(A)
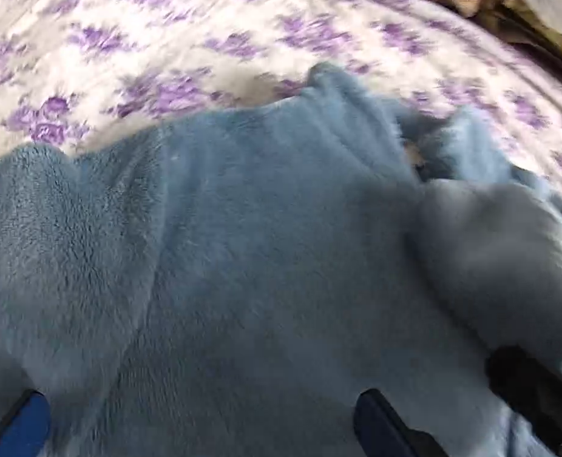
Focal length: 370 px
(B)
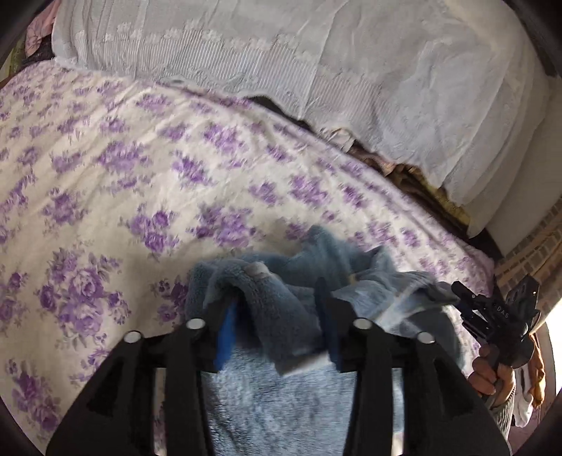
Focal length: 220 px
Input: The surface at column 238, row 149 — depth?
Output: Seen from the camera, the surface at column 238, row 149 lies at a depth of 318 millimeters.
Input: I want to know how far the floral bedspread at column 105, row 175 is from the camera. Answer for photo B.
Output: The distance from the camera to the floral bedspread at column 105, row 175 comes out to 170 millimeters.
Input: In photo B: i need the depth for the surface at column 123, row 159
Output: The distance from the camera to the surface at column 123, row 159 is 195 millimeters.
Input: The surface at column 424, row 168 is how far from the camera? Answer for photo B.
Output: Seen from the camera, the surface at column 424, row 168 lies at a depth of 488 millimeters.
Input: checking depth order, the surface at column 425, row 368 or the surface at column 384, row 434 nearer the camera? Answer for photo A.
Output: In the depth comparison of the surface at column 425, row 368 and the surface at column 384, row 434, the closer one is the surface at column 384, row 434.
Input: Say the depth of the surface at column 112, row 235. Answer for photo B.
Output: From where the picture was taken, the surface at column 112, row 235 is about 140 millimeters away.
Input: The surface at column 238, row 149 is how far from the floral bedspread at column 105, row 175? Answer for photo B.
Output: The segment joining the floral bedspread at column 105, row 175 and the surface at column 238, row 149 has a length of 203 millimeters.
